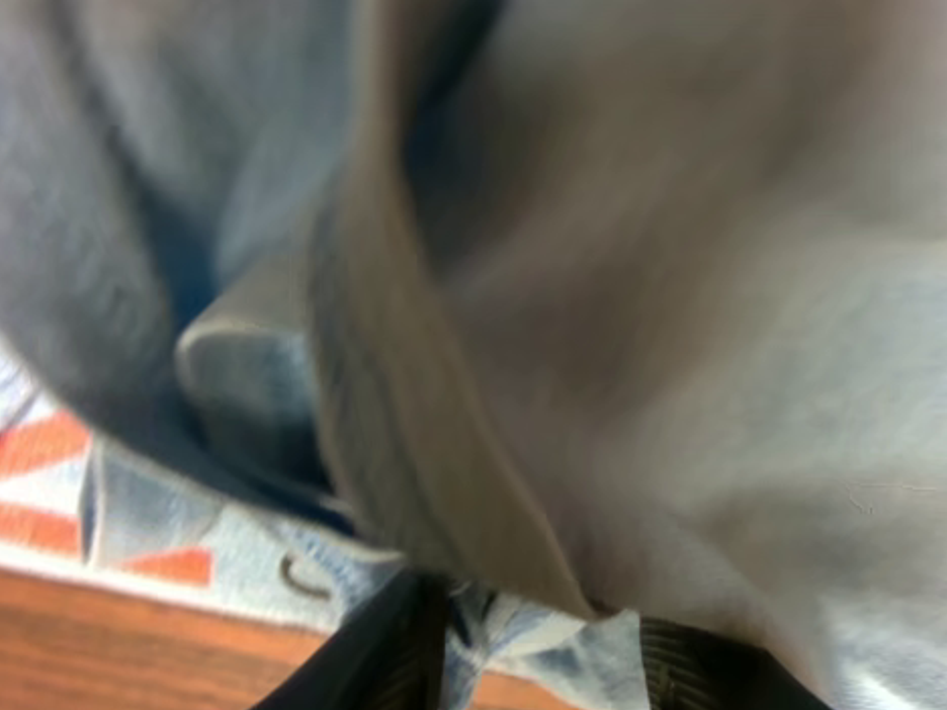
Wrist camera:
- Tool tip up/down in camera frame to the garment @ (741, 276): Up
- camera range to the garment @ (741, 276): 7 cm
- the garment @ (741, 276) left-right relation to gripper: Right
